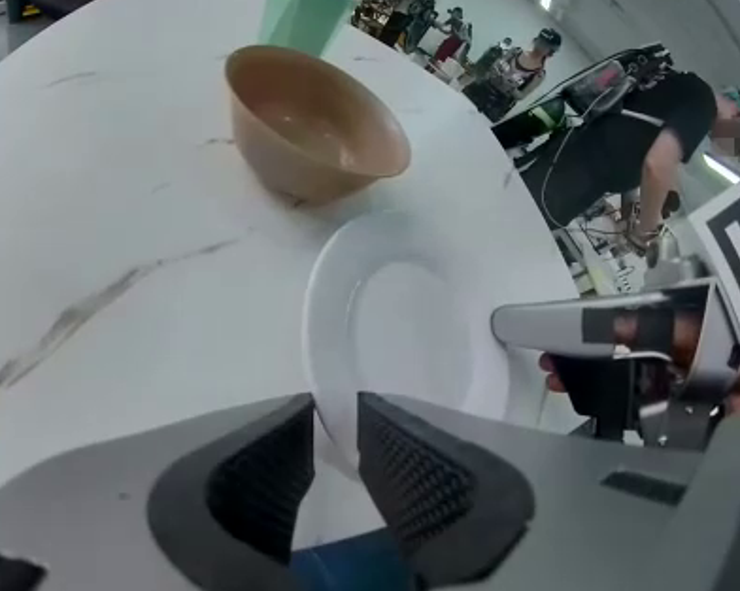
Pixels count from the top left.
### What's the depth to the spot at pixel (x=576, y=250) (cm)?
Seen from the camera, the spot at pixel (x=576, y=250) lies at a depth of 184.2 cm.

### Could you estimate how far the spot at pixel (x=123, y=388) is from the camera (cm)?
The distance from the camera to the spot at pixel (x=123, y=388) is 7.9 cm.

### Report the depth value at the spot at pixel (x=567, y=312). Use cm.
From the lens, the spot at pixel (x=567, y=312) is about 14.7 cm away.

### Camera-to-spot at pixel (x=291, y=93) range (cm)?
The depth at the spot at pixel (x=291, y=93) is 16.5 cm.

### More than 30 cm between the camera and the spot at pixel (x=263, y=359)?
nope

### How far is the spot at pixel (x=263, y=359) to the spot at pixel (x=265, y=250) (cm)?
The distance separating the spot at pixel (x=263, y=359) and the spot at pixel (x=265, y=250) is roughly 5.5 cm.

### From this vantage point, how far off is the spot at pixel (x=265, y=250) (cm)?
Relative to the camera, the spot at pixel (x=265, y=250) sits at a depth of 13.6 cm.

